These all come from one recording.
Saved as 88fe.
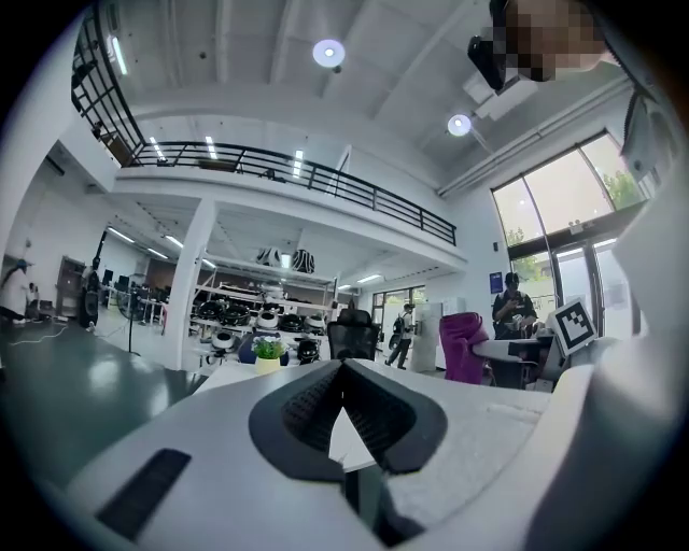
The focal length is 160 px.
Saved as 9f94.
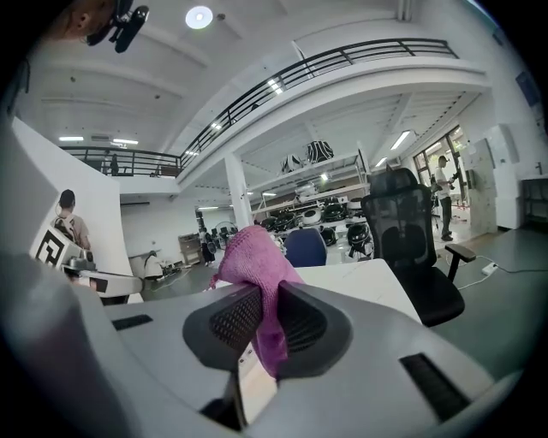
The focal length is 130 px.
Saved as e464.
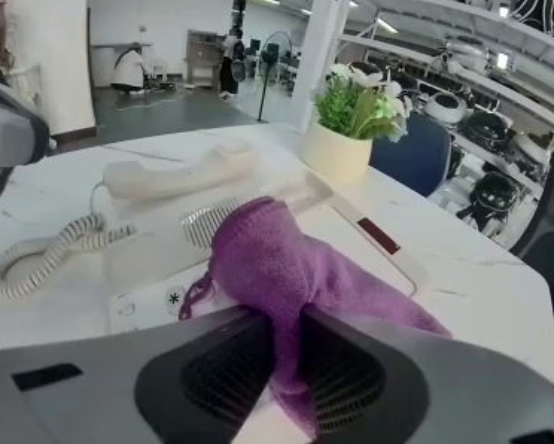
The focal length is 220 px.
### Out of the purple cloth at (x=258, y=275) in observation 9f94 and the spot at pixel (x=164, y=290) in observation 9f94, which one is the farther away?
spot at pixel (x=164, y=290) in observation 9f94

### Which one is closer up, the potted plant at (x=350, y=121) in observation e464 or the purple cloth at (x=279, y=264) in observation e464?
purple cloth

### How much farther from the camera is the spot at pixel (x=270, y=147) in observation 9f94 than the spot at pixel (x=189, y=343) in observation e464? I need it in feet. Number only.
9

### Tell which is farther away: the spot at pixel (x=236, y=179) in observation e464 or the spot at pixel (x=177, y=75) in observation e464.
spot at pixel (x=177, y=75) in observation e464

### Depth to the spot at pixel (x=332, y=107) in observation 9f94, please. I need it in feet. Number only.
5

